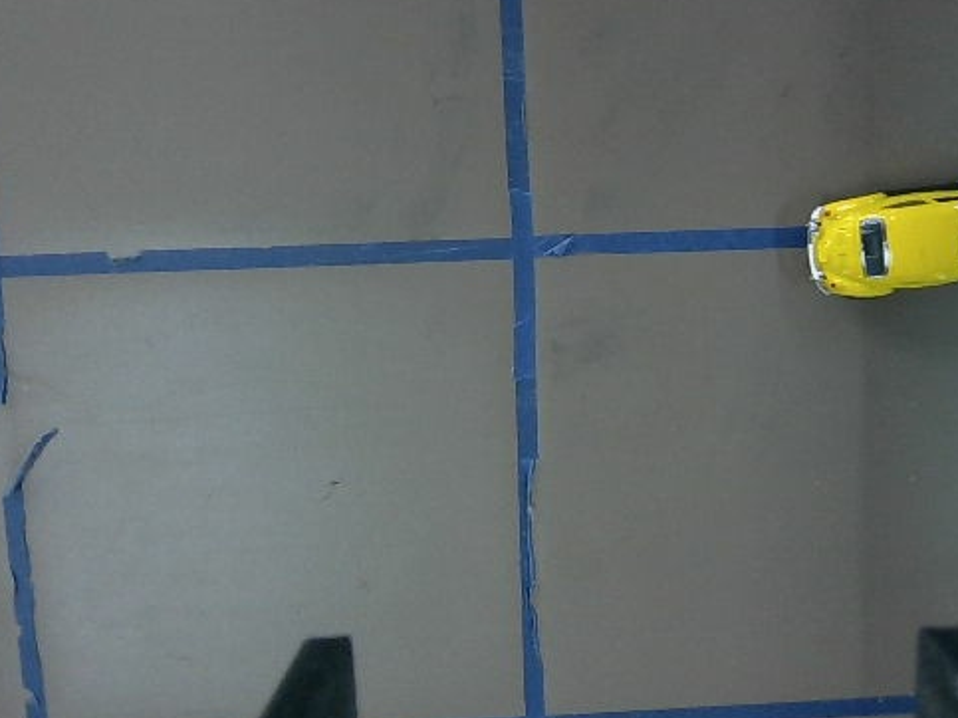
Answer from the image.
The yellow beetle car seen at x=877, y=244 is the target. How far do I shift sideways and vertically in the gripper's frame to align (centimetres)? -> Right 12.6 centimetres, up 6.3 centimetres.
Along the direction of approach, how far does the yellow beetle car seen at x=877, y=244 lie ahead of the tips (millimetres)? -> 254 millimetres.
